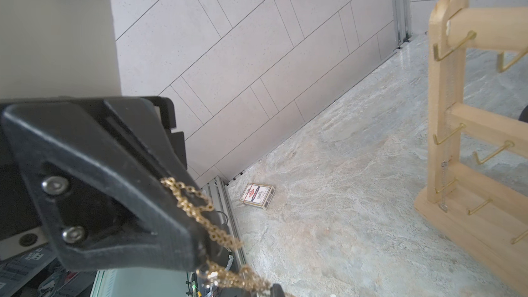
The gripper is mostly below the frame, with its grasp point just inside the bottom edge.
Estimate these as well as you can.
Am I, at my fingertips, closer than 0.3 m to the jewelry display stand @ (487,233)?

no

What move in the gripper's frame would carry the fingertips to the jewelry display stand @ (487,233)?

right by 0.305 m, down by 0.107 m, forward by 0.162 m

